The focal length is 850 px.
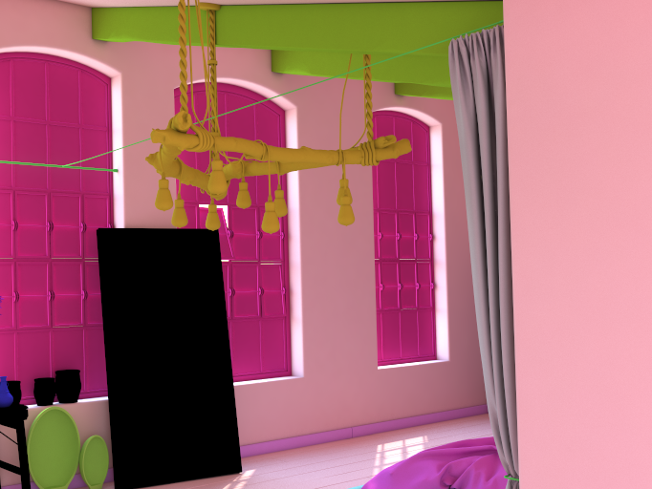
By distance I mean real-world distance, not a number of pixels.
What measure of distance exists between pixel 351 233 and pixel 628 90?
6.09m

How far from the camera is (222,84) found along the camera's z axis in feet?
27.9

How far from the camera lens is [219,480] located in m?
7.15

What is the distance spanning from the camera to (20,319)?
6.98 metres

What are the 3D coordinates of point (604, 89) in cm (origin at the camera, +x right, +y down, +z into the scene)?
(109, -61, 338)

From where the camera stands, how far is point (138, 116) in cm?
760

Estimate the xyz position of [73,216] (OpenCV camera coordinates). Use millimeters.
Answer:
(-2221, -248, 7348)

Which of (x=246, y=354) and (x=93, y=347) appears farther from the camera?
(x=246, y=354)

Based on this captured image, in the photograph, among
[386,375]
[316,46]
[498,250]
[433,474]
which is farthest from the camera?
[386,375]

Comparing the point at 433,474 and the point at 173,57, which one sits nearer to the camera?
the point at 433,474

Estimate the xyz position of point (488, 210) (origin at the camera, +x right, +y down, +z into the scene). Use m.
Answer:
(0.72, -0.15, 3.84)

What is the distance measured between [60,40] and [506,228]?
4836 mm

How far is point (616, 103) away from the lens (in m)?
3.35

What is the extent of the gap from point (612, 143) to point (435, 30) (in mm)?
1425

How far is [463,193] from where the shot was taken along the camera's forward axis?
35.0 feet

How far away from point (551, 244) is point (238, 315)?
5316 mm

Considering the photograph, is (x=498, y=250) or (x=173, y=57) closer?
(x=498, y=250)

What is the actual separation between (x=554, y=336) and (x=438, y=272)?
6.95 m

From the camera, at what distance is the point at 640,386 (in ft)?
10.7

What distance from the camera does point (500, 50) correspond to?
12.5 ft

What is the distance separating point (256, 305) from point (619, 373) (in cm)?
565

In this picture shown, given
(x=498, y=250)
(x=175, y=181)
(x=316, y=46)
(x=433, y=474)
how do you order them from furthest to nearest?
(x=175, y=181), (x=433, y=474), (x=316, y=46), (x=498, y=250)

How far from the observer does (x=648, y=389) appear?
127 inches
